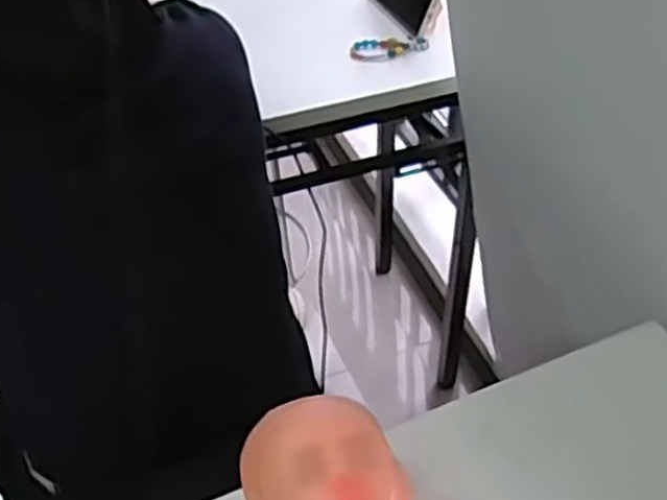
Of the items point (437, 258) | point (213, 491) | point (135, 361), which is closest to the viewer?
point (135, 361)

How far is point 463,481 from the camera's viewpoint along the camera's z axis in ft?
2.24

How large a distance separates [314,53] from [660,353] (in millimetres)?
678

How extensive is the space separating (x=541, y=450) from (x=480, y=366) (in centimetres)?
93.3

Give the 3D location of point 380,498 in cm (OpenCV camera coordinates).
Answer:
(3.1, 16.6, 51.7)

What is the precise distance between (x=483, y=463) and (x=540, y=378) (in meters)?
0.09

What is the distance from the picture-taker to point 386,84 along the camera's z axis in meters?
1.07

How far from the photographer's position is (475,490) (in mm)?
678

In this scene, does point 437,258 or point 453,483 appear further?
point 437,258

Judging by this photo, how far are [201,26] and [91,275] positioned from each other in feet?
0.83

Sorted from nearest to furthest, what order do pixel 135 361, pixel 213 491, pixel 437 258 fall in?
1. pixel 135 361
2. pixel 213 491
3. pixel 437 258

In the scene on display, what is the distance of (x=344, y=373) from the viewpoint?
2.86m

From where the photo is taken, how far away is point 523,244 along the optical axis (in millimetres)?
1080

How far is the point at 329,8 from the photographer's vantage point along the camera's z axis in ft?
4.17

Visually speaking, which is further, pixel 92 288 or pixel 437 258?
pixel 437 258

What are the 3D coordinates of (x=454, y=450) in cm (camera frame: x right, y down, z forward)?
(10.7, 17.9, 69.3)

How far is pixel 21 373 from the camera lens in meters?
0.70

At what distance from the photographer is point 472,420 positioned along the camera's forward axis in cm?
69.4

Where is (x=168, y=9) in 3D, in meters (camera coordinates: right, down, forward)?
(-0.152, -0.220, 0.732)

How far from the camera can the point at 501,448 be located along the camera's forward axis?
2.231 feet

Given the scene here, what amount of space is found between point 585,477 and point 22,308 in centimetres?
49.9

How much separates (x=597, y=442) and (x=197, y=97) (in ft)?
1.50

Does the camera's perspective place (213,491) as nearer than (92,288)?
No
